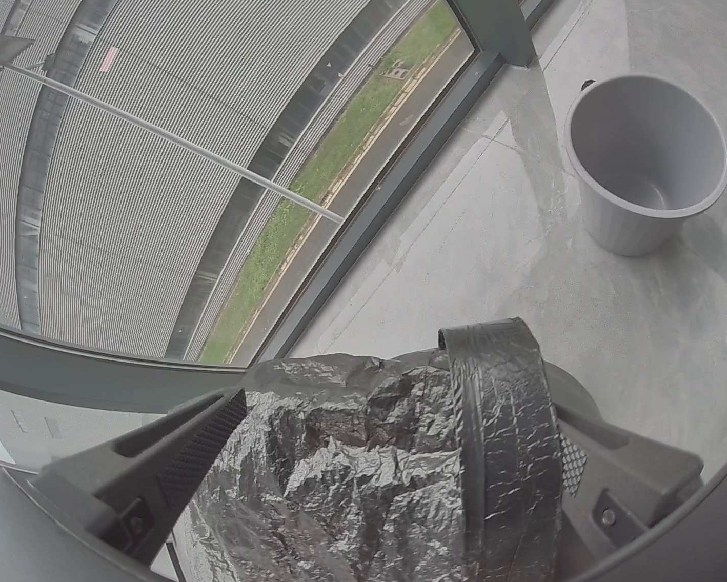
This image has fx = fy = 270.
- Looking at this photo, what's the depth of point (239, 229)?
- Close to 0.618 m.
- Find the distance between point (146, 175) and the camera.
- 0.422 m or so.
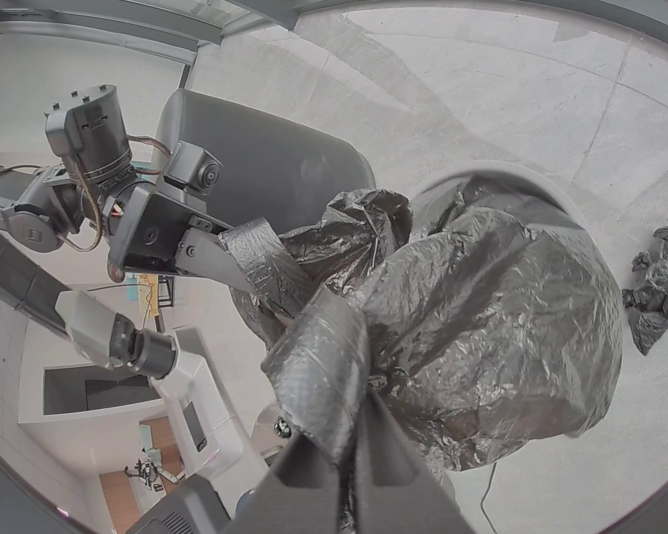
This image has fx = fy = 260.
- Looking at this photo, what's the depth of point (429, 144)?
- Close to 0.488 m.
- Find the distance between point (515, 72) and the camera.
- 0.334 m or so.
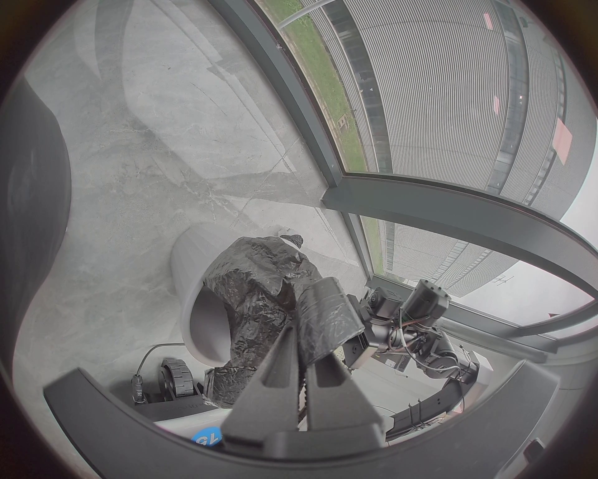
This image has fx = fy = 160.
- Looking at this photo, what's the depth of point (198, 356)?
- Close to 0.156 m.
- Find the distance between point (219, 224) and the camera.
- 0.380 m or so.
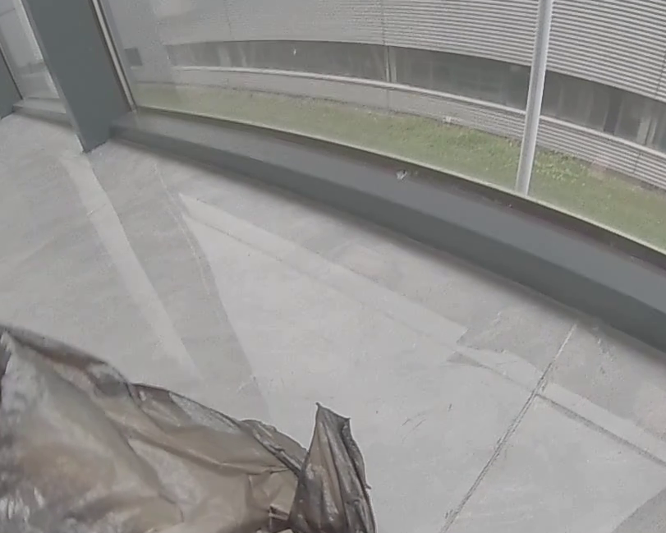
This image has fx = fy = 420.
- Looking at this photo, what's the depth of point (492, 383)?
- Close to 0.361 m.
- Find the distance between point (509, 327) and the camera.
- 0.409 m or so.
